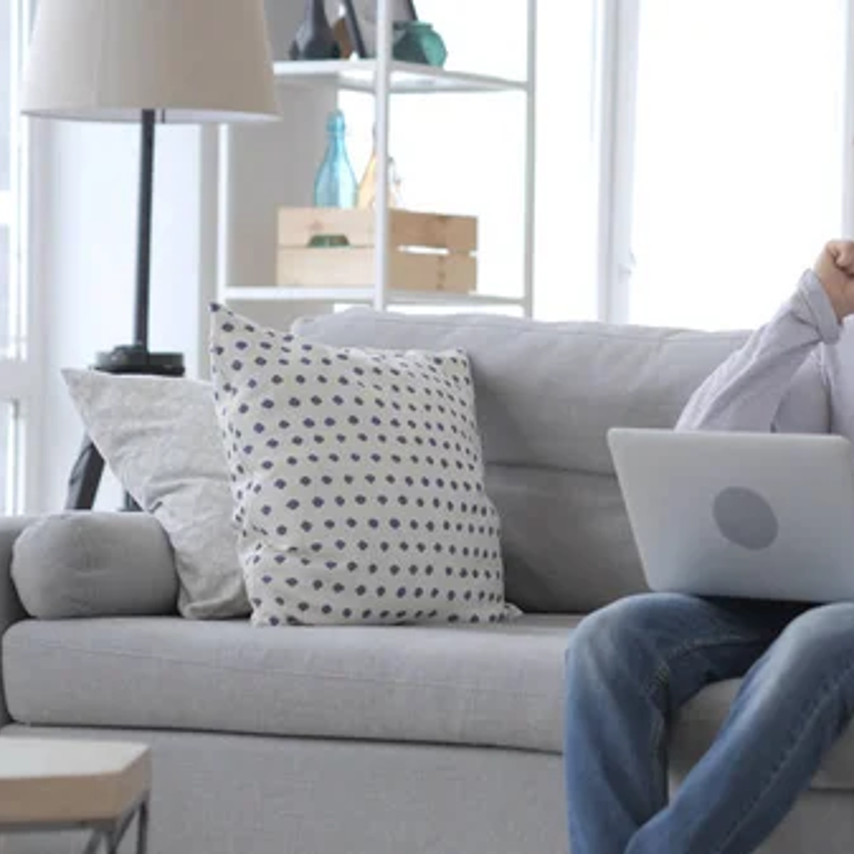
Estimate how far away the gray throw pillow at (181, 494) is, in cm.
566.7
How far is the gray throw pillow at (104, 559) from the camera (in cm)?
532.7
